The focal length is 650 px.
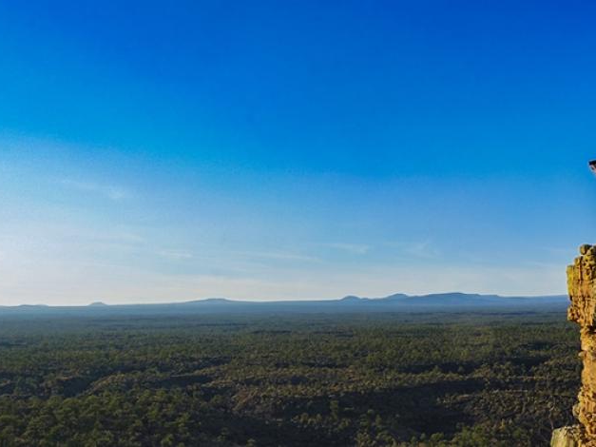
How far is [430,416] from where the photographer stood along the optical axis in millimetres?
57353

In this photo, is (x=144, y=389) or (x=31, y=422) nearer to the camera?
(x=31, y=422)

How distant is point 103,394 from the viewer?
66.4m

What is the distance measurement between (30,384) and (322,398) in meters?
32.4

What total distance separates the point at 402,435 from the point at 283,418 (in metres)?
10.6

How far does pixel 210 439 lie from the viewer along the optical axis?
172ft

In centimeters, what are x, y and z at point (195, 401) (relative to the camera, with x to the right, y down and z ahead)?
(-907, 1622, 6152)

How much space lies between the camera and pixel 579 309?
15.3 meters

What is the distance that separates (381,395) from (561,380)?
17.9m

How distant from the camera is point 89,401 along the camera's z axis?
6044 centimetres

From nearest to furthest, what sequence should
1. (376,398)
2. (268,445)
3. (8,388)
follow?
1. (268,445)
2. (376,398)
3. (8,388)

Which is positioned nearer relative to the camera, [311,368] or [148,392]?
[148,392]

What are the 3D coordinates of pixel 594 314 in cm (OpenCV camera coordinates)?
(689, 212, 1441)

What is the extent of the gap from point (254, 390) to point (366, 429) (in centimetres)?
1575

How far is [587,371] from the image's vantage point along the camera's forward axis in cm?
1502

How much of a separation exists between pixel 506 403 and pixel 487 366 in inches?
680

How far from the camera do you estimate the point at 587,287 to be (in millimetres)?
14828

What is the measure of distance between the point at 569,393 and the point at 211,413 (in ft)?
106

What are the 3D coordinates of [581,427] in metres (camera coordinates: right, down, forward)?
(7.28, 5.26, 15.97)

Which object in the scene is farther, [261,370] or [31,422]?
[261,370]

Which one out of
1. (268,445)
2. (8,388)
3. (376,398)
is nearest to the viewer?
(268,445)

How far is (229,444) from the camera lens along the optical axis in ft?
171

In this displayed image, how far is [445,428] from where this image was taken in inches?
2141
